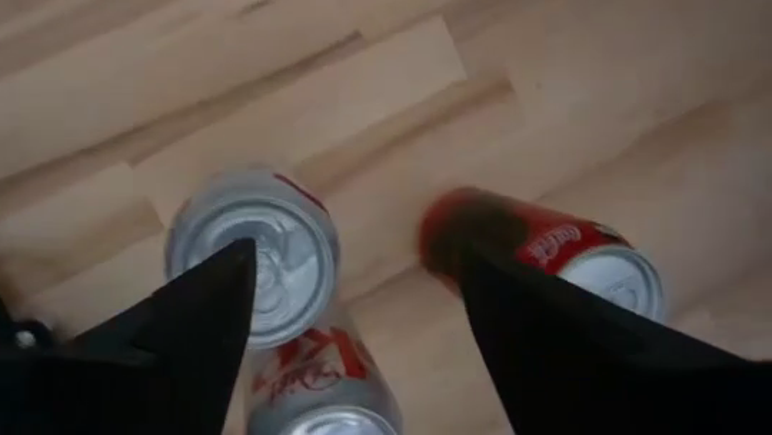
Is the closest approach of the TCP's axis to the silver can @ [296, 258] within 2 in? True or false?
true
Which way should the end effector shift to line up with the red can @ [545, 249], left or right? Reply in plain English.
From the hand's current position, the red can @ [545, 249] is to the right.
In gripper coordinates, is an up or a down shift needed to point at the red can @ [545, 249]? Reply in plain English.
In the tool frame, the vertical direction toward the red can @ [545, 249] is down.
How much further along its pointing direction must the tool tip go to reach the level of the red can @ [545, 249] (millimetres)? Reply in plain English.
The approach-axis offset between the TCP and the red can @ [545, 249] is 72 mm.
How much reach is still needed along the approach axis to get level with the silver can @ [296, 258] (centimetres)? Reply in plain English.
The forward distance from the fingertips along the tool axis to the silver can @ [296, 258] is 4.4 cm.
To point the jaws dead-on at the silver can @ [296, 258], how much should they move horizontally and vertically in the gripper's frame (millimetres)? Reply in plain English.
The alignment correction needed for the silver can @ [296, 258] in gripper coordinates is 18 mm left and 24 mm down.
